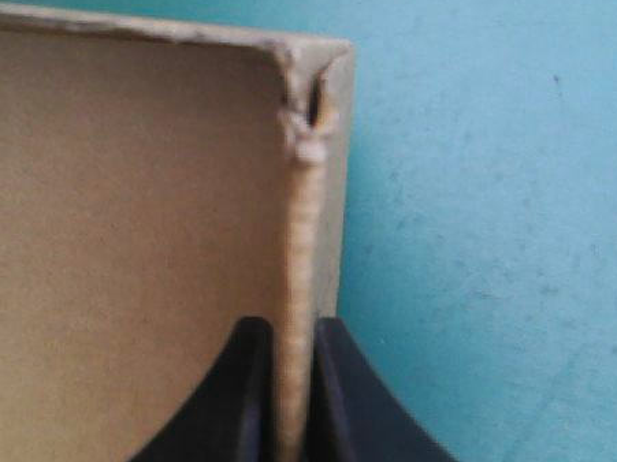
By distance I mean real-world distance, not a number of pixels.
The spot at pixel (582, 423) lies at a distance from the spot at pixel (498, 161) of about 0.082 m.
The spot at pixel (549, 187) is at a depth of 0.214 m.
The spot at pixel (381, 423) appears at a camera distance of 0.087 m.
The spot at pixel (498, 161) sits 0.216 m from the camera.
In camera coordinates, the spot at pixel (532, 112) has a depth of 0.216 m.
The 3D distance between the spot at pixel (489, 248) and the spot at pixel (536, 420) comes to 0.053 m.
